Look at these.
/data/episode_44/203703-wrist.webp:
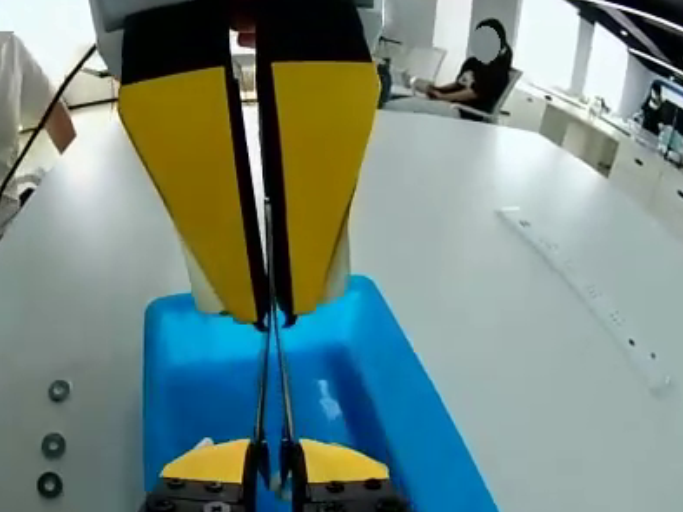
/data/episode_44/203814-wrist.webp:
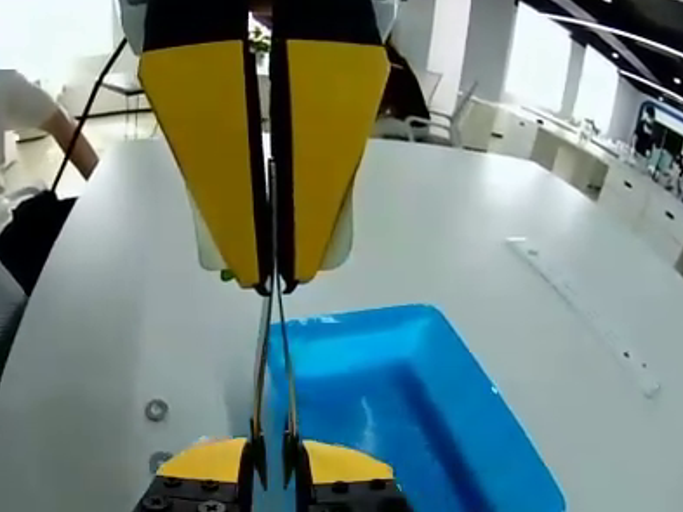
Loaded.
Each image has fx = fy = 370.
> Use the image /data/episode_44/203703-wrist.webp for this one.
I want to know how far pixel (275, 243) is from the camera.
0.06 m
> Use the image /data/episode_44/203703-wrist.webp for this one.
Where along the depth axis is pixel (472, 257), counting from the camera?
0.34 m
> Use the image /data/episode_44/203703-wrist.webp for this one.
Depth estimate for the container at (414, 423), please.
0.15 m
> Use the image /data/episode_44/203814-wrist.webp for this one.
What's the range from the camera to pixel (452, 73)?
3.60 m
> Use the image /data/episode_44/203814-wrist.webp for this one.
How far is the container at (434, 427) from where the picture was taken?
0.22 m
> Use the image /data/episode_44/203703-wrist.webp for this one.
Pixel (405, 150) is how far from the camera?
0.57 m
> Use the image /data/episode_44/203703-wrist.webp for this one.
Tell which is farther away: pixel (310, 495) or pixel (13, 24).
pixel (13, 24)
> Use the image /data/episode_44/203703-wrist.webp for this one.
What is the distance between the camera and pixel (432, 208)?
0.41 m
